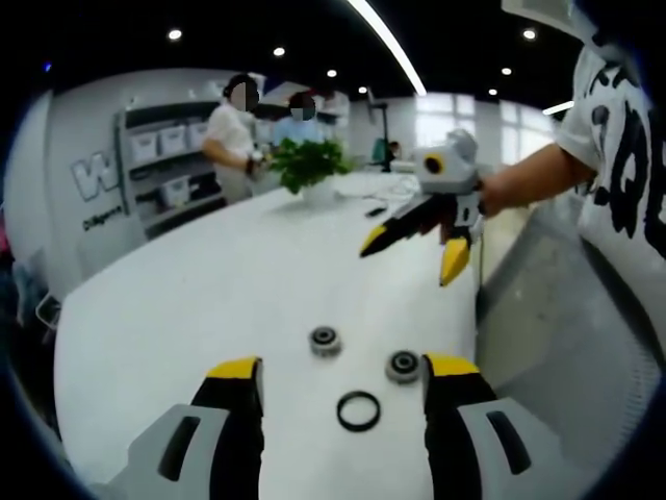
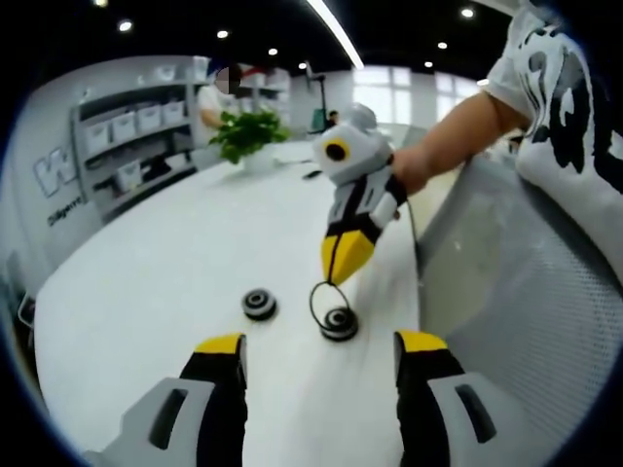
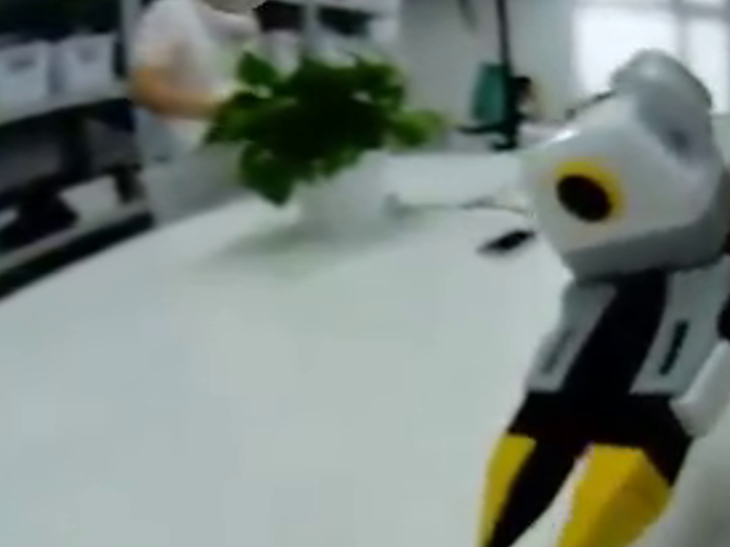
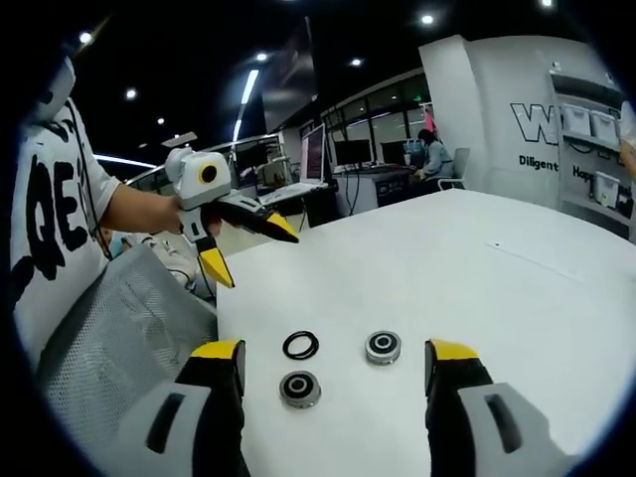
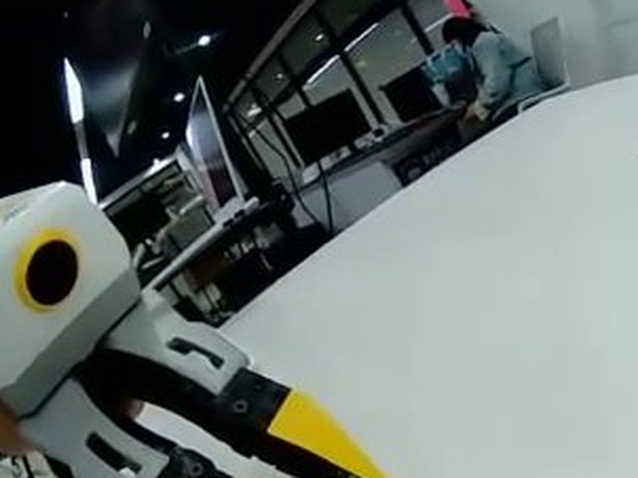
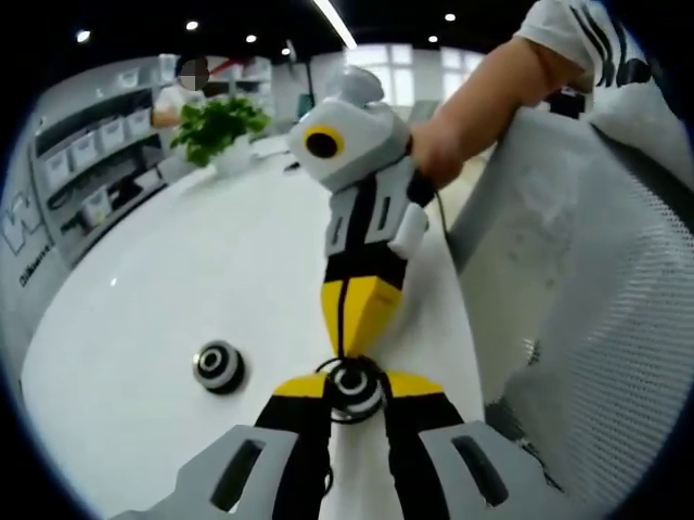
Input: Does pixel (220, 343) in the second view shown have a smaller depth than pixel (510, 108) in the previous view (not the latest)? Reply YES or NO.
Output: YES
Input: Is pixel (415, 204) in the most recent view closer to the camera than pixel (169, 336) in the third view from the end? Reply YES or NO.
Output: YES
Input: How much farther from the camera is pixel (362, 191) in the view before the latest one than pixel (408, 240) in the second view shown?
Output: 182.4 cm
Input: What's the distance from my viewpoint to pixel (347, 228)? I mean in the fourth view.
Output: 64.2 cm
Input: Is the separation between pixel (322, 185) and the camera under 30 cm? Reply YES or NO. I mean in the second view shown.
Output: NO
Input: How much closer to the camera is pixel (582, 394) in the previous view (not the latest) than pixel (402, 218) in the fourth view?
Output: 50.0 cm
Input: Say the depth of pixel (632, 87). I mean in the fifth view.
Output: 62.7 cm
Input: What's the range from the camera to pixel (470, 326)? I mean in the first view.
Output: 27.0 cm
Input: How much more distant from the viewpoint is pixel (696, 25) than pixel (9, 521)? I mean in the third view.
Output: 354.2 cm
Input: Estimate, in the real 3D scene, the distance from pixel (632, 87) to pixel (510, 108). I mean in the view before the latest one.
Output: 124.8 cm
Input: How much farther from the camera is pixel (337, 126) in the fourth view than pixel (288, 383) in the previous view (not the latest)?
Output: 382.8 cm
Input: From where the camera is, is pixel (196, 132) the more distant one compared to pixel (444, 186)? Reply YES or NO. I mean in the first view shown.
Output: YES
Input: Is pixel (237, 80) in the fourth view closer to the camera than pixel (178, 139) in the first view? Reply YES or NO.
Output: NO
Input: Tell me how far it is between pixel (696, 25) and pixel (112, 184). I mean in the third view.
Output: 442.1 cm
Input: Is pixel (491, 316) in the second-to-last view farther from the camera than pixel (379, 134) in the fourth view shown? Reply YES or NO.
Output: NO
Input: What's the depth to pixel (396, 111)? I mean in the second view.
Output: 374.6 cm
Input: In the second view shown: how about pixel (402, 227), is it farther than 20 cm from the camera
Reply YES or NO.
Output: YES
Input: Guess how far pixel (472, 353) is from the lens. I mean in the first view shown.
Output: 22.9 cm
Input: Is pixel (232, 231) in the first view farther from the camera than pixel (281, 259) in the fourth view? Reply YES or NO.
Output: YES
